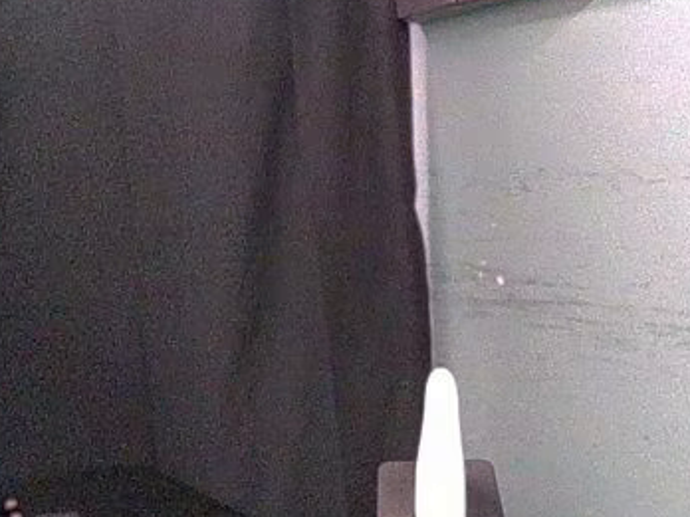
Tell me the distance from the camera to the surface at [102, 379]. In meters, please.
0.790m
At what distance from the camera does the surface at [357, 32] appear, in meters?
0.835m
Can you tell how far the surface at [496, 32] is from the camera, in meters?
0.790m
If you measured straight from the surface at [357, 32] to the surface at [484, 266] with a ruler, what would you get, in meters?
0.288m
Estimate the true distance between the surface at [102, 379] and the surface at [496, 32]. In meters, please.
0.530m
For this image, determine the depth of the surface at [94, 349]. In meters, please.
0.782m
